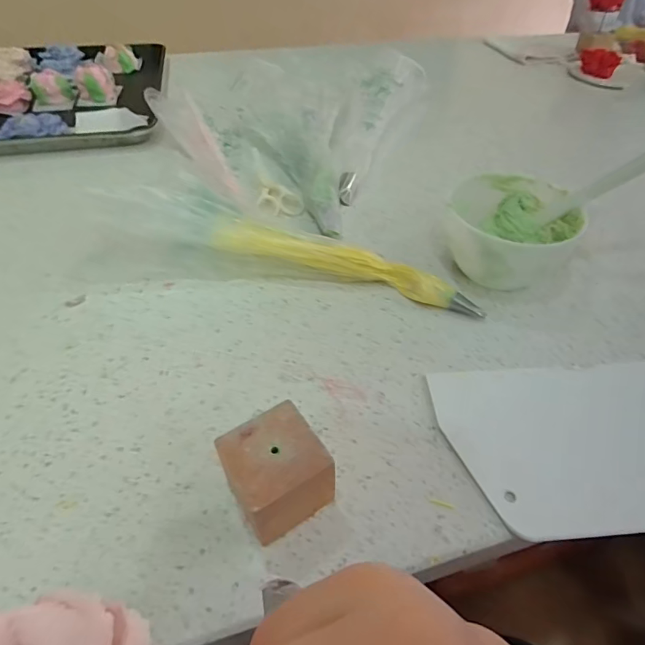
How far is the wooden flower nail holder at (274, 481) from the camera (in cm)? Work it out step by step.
Edge pixels: (249, 419), (307, 520)
True span ≈ 6.8 cm
Span in pixels = √((307 - 249)² + (520 - 419)²) = 116 px
Focal length ≈ 450 px
Depth = focal length · true span / span in pixels = 450 · 6.8 / 116 = 26.4 cm
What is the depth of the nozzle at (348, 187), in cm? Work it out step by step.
Edge pixels: (349, 171), (343, 206)
True span ≈ 4.1 cm
Span in pixels = √((349 - 343)² + (206 - 171)²) = 36 px
Depth = focal length · true span / span in pixels = 450 · 4.1 / 36 = 51.2 cm
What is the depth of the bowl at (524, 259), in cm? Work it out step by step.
Edge pixels: (443, 227), (587, 227)
True span ≈ 13.8 cm
Span in pixels = 587 - 443 = 144 px
Depth = focal length · true span / span in pixels = 450 · 13.8 / 144 = 43.1 cm
